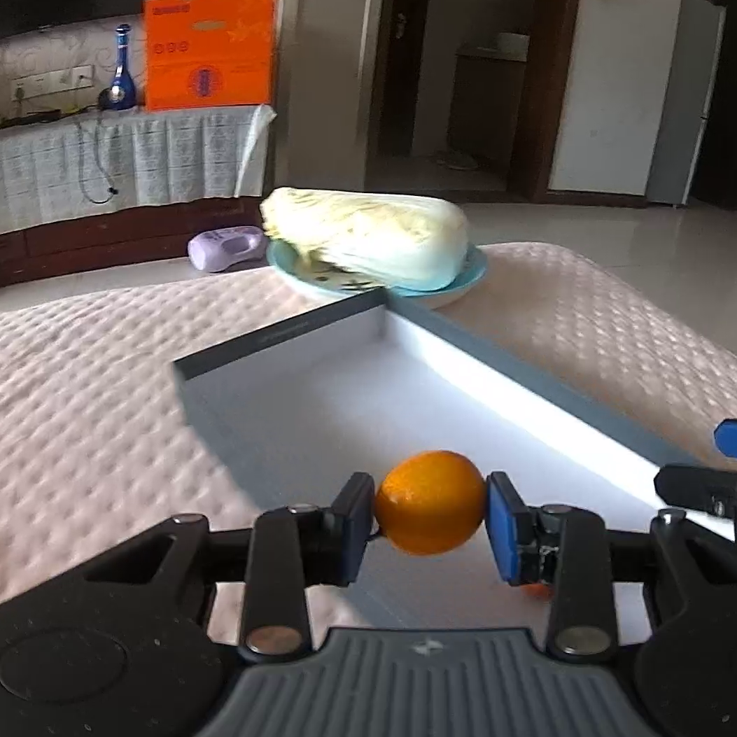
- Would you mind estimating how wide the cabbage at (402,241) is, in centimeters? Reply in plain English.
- The cabbage at (402,241) is approximately 7.4 centimeters in width.
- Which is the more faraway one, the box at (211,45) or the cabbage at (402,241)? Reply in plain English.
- Of the two, the box at (211,45) and the cabbage at (402,241), the farther is the box.
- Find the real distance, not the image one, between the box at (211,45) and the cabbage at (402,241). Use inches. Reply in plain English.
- Straight-line distance, the box at (211,45) to the cabbage at (402,241): 53.3 inches.
